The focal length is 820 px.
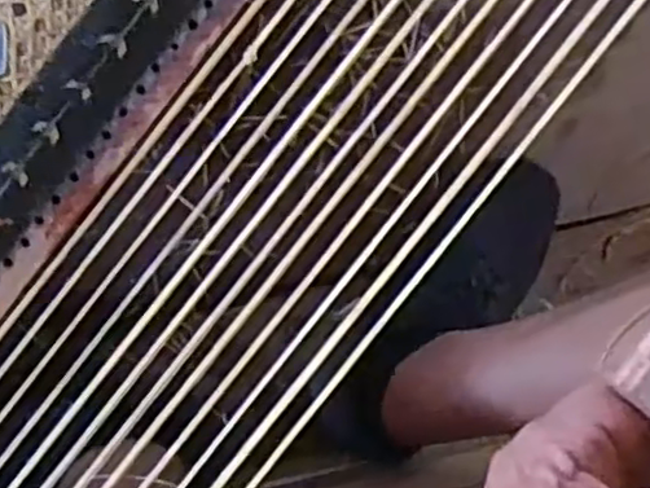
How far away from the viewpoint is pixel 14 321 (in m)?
0.370

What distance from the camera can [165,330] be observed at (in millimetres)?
362

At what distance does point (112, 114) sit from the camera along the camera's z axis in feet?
1.212

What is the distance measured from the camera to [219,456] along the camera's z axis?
1.107 feet

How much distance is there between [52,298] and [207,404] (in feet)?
0.300

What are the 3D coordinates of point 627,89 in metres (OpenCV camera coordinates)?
(0.260, -0.136, 0.746)

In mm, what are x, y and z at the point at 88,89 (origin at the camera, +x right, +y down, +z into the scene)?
(-109, -71, 367)

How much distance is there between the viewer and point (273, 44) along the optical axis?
37.2cm

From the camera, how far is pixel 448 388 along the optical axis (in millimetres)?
600

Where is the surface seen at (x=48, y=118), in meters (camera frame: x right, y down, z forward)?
(-0.129, -0.058, 0.368)

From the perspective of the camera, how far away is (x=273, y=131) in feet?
1.208

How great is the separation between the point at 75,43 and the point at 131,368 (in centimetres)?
15.1

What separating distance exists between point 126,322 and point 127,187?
6.2cm

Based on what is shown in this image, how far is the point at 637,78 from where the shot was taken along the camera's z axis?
0.745m

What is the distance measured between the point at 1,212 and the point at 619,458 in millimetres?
274

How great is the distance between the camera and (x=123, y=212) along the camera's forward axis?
371 millimetres

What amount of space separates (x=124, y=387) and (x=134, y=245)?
6.4 cm
